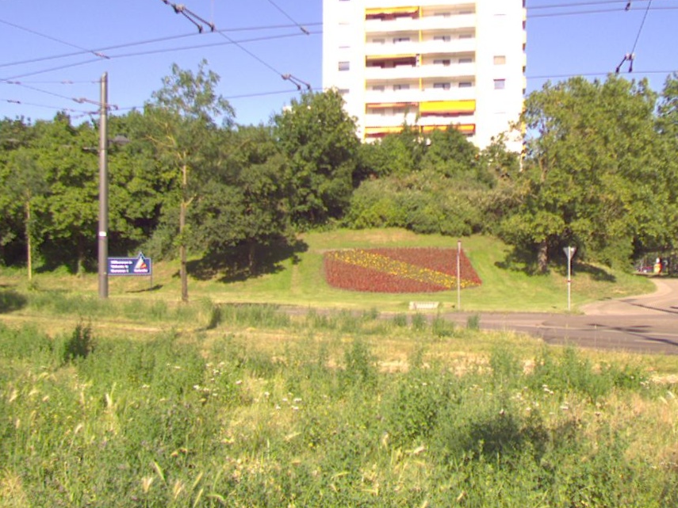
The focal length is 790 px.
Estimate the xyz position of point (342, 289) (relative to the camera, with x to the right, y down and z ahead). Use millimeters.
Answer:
(252, 1881, 43401)

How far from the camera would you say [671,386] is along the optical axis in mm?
9388

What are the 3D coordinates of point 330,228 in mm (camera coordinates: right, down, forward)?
(-529, -1685, 54278)

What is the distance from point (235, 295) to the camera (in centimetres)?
4496

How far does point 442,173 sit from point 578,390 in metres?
50.5

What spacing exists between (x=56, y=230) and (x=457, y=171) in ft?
95.6

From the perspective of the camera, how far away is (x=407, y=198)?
5370 centimetres

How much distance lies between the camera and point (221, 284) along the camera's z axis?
47.2 m

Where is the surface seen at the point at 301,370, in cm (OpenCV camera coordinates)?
(-42, 128, 899)

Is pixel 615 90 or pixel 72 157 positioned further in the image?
pixel 615 90

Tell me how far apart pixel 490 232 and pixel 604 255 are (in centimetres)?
1061

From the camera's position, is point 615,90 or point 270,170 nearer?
point 270,170

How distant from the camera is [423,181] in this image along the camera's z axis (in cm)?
5634

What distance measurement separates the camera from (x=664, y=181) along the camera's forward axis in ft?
227

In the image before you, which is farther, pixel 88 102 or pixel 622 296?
pixel 622 296

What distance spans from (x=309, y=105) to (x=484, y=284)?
17.6m

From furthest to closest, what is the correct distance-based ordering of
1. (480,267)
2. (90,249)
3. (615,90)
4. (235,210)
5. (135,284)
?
(615,90)
(90,249)
(135,284)
(480,267)
(235,210)

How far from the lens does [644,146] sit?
78.3 meters

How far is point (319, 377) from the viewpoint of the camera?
32.1ft

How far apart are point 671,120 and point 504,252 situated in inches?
1216

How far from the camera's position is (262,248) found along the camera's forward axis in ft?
174

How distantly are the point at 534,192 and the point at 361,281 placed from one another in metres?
13.6

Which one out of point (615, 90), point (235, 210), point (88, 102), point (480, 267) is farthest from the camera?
point (615, 90)
